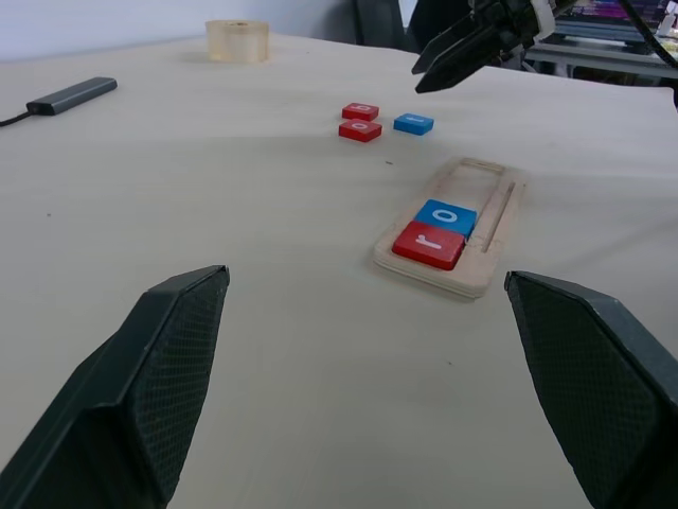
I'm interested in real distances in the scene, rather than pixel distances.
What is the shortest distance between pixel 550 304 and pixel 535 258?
0.598ft

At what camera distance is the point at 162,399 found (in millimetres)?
66

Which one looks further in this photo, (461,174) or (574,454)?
(461,174)

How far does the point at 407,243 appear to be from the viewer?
9.04 inches

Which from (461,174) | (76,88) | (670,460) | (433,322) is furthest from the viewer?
(76,88)

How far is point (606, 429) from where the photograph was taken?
0.066 meters

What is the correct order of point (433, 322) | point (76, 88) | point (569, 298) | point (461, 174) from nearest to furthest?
1. point (569, 298)
2. point (433, 322)
3. point (461, 174)
4. point (76, 88)

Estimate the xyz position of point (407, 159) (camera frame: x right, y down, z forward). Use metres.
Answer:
(0.060, -0.085, 0.362)

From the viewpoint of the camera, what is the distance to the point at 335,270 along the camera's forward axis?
0.748ft

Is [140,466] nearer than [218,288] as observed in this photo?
Yes

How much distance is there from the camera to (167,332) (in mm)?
68

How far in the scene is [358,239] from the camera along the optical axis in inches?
10.06

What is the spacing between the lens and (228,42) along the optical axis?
2.039ft

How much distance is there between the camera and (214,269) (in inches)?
3.72

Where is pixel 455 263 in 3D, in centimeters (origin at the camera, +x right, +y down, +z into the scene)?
(6.2, 0.3, 22.3)

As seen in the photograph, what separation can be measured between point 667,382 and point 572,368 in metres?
0.018

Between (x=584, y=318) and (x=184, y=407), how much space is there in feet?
0.237

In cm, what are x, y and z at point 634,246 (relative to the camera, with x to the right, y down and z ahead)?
(19.3, -0.7, 26.9)

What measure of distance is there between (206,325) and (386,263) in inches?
6.01

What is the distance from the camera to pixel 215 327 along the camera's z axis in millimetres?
95

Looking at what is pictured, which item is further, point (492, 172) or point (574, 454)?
point (492, 172)

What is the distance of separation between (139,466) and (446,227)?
0.213m

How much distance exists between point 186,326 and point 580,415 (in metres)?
0.072
